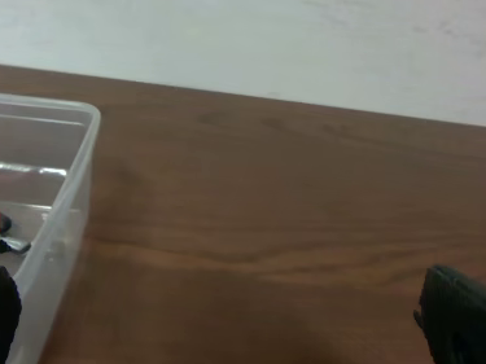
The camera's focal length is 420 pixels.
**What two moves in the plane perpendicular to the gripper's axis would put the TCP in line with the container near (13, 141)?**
left 0.160 m, down 0.061 m

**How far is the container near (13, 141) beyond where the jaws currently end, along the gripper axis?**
0.228 m

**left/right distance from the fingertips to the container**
left 0.160 m

